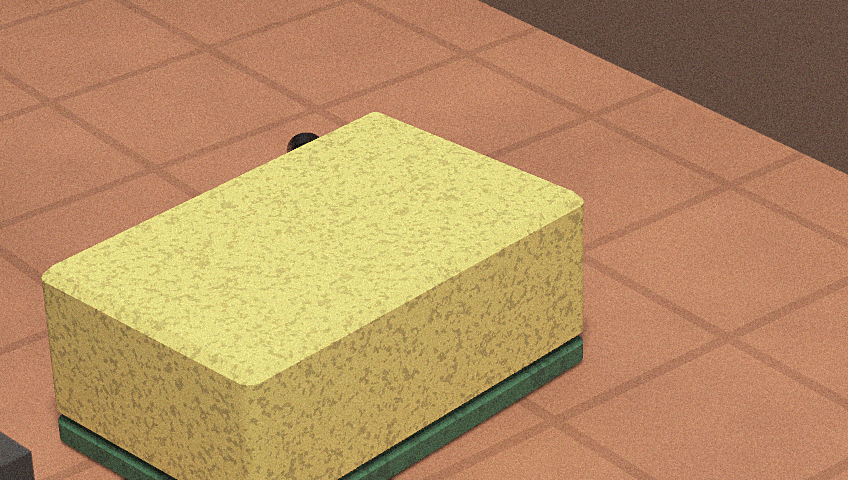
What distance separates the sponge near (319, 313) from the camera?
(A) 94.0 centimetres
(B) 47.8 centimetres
(B)
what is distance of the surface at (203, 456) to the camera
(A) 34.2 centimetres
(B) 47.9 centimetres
(B)
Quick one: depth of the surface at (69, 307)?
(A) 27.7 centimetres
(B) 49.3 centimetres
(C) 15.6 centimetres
(B)
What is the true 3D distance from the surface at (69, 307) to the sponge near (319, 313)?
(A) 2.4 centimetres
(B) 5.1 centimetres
(B)
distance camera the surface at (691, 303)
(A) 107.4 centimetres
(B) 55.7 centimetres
(B)
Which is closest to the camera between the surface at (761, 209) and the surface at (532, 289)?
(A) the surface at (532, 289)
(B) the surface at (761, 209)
(A)
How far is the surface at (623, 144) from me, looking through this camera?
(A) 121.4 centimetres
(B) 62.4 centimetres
(B)
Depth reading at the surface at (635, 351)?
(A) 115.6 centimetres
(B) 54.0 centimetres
(B)
